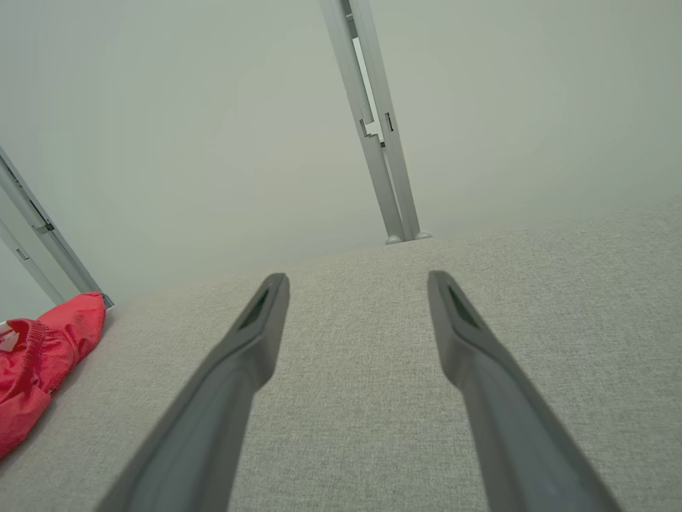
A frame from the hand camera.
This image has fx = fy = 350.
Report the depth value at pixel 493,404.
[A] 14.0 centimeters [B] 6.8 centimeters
B
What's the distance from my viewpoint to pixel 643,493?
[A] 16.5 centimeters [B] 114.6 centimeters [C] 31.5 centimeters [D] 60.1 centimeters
A
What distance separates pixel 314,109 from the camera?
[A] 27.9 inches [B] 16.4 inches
A
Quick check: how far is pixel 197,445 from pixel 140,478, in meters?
0.009 meters
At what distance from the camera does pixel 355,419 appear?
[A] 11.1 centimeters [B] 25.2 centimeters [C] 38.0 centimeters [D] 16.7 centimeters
B
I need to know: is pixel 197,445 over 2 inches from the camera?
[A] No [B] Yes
B
